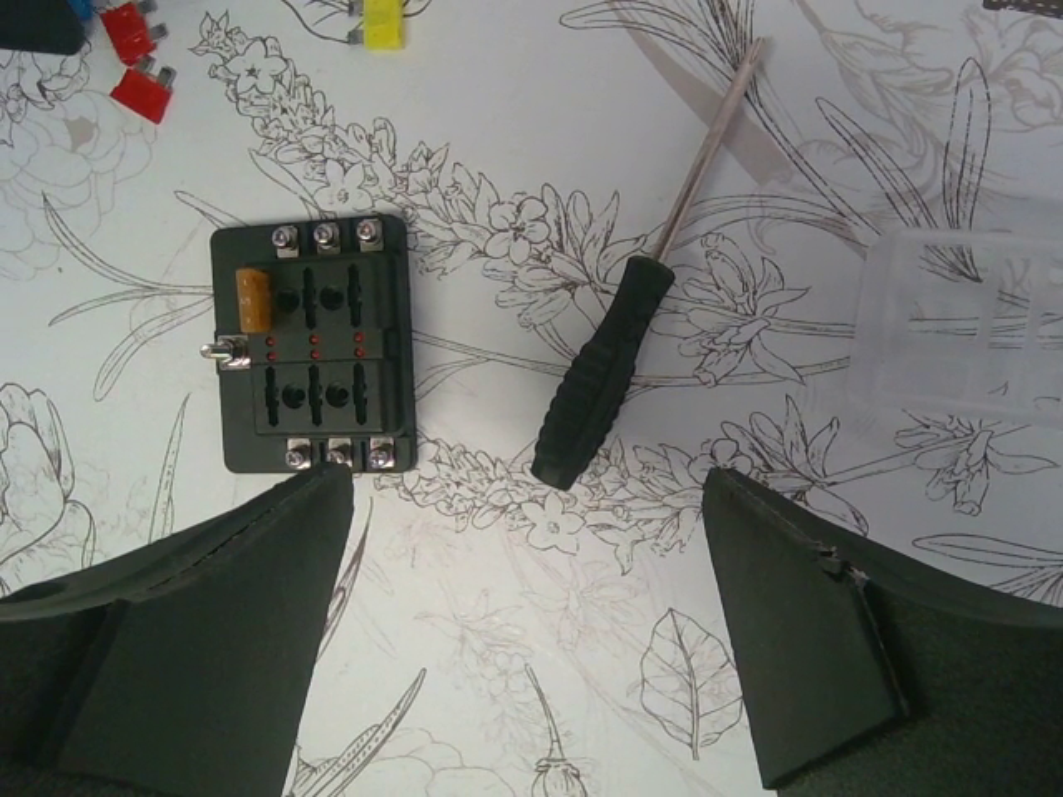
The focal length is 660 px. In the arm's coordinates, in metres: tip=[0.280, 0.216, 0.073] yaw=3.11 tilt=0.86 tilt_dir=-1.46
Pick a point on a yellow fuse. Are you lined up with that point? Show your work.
Yellow fuse: at (253, 283)
Where the gripper would land if it went straight down: (545, 456)
Offset right in the picture: about -0.087 m
Offset up in the picture: about 0.052 m
Picture right, in the arm's axes = (cos(yaw), sin(yaw)) = (cos(3.11), sin(3.11)) = (-1.000, 0.032)
Picture up, in the arm's axes = (-sin(yaw), cos(yaw)) = (-0.032, -1.000)
Move = offset right * picture right + offset up * picture up = -0.087 * (-1.000, 0.032) + 0.052 * (-0.032, -1.000) = (0.085, -0.055) m
New position = tip + move = (0.280, 0.216) + (0.085, -0.055) = (0.365, 0.161) m
Distance to move = sqrt(0.085^2 + (-0.055)^2) = 0.101 m
Lined up (within 0.02 m)? 0.101 >= 0.02, so no
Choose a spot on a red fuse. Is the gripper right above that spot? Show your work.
Red fuse: at (142, 92)
Where the gripper would land if it went straight down: (545, 456)
Offset right in the picture: about -0.146 m
Offset up in the picture: about 0.126 m
Picture right, in the arm's axes = (cos(yaw), sin(yaw)) = (cos(3.11), sin(3.11)) = (-1.000, 0.032)
Picture up, in the arm's axes = (-sin(yaw), cos(yaw)) = (-0.032, -1.000)
Move = offset right * picture right + offset up * picture up = -0.146 * (-1.000, 0.032) + 0.126 * (-0.032, -1.000) = (0.142, -0.131) m
New position = tip + move = (0.280, 0.216) + (0.142, -0.131) = (0.422, 0.085) m
Distance to move = sqrt(0.142^2 + (-0.131)^2) = 0.193 m
Lined up (within 0.02 m)? 0.193 >= 0.02, so no
